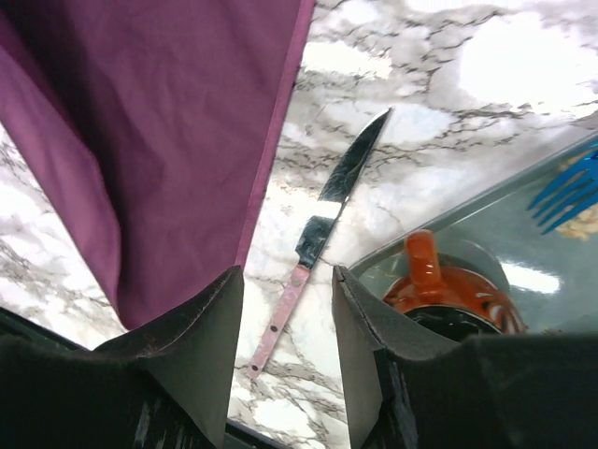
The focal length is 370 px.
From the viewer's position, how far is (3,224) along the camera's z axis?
1.225 feet

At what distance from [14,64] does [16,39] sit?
0.061 feet

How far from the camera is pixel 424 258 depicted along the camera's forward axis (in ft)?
0.57

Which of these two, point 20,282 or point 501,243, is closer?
point 501,243

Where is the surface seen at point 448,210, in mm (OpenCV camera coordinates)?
(89, -10, 221)

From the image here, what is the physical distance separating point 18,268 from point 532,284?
1.549 feet

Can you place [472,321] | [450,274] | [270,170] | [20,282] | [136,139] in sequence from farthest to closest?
[20,282] → [136,139] → [270,170] → [450,274] → [472,321]

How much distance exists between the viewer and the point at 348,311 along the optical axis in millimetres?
100

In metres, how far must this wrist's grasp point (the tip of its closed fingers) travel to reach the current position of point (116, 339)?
0.08

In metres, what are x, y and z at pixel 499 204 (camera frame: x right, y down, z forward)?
(0.112, -0.012, 0.205)

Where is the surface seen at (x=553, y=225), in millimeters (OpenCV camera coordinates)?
(130, 0, 188)

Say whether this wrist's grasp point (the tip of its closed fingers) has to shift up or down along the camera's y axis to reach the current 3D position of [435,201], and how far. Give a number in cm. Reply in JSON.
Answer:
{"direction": "up", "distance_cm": 3.5}

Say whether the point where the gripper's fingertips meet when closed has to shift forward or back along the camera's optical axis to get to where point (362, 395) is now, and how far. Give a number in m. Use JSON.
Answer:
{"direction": "back", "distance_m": 0.066}

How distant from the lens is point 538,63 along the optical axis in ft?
0.61

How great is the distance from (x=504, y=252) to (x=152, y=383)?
0.21 meters

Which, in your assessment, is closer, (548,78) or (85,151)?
(548,78)

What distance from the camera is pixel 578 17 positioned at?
0.574 ft

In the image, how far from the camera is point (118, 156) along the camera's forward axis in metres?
0.29

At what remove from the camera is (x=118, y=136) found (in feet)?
0.95

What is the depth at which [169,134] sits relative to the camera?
27.2 cm

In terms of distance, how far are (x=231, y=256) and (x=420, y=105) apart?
0.17m

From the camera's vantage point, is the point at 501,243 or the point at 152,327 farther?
the point at 501,243

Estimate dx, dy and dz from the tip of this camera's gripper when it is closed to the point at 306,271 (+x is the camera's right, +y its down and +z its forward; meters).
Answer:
(0.010, 0.013, 0.114)

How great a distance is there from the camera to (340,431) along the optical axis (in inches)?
11.87

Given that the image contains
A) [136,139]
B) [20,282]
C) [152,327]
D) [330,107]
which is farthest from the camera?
[20,282]

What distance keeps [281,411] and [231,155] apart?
0.724ft

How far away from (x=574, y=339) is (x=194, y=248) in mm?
286
